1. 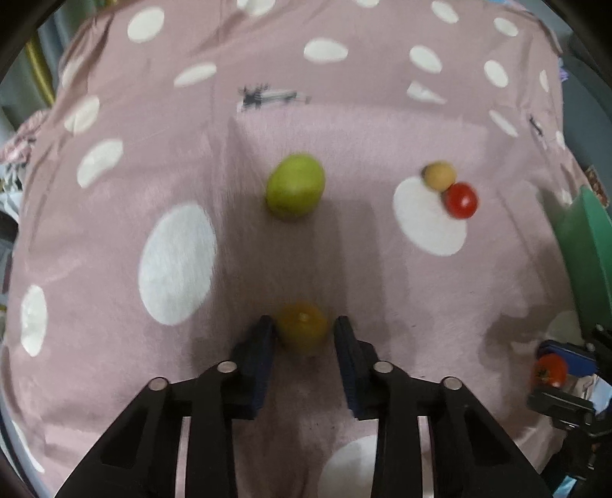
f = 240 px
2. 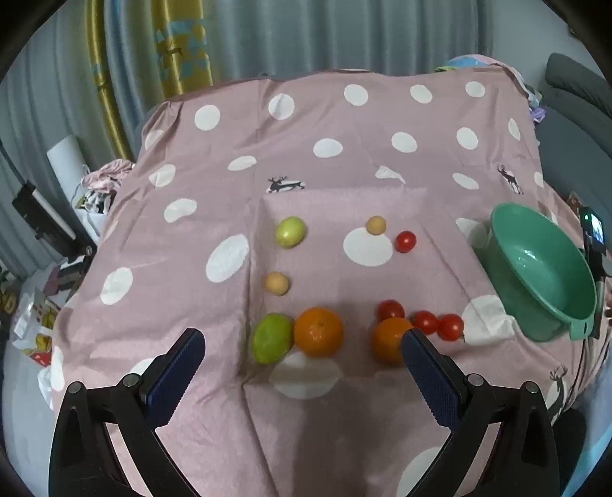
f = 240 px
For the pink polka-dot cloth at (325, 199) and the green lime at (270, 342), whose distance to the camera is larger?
The pink polka-dot cloth.
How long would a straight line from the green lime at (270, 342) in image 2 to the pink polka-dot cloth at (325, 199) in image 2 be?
23.1 centimeters.
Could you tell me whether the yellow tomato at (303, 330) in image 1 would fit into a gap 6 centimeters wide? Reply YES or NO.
YES.
